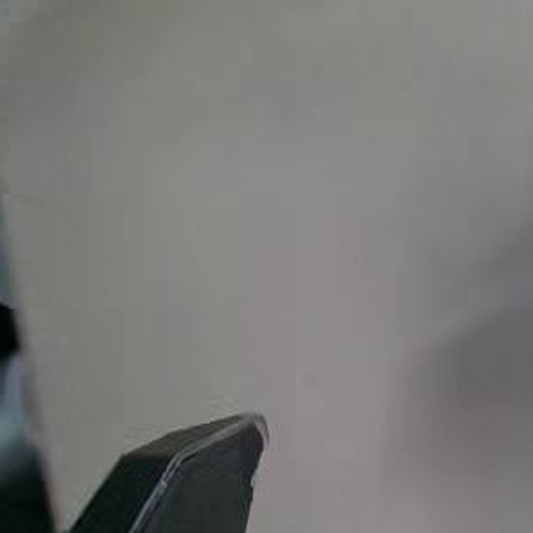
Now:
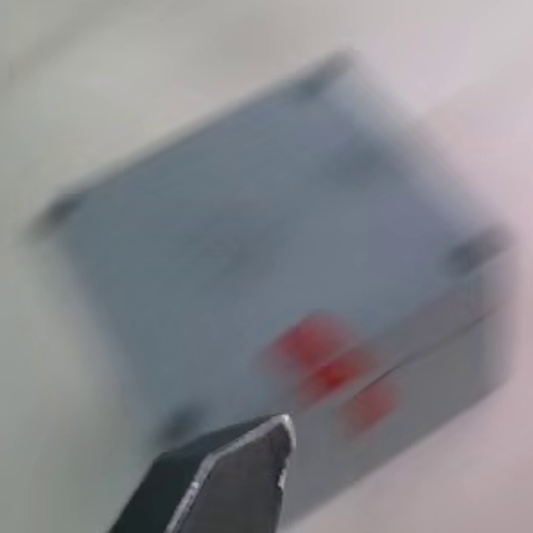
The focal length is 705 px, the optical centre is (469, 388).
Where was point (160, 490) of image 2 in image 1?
on the gripper
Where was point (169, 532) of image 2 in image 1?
on the gripper
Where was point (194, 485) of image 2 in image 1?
on the gripper
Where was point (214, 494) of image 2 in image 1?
on the gripper
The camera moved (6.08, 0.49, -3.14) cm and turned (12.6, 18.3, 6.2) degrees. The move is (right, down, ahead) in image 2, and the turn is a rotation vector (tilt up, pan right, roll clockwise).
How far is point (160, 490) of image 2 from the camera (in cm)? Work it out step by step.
Same point in image 1: it moves with the camera, so can't triangulate
Depth ≈ 7.0 cm
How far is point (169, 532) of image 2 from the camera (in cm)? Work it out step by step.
Same point in image 1: it moves with the camera, so can't triangulate
Depth ≈ 6.4 cm
